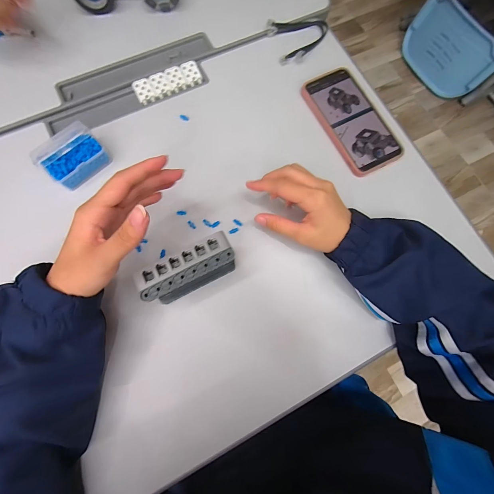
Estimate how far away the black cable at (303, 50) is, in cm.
41.6
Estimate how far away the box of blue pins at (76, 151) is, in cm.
33.8
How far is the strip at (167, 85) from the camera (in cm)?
39.3
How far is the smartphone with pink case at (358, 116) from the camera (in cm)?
38.6
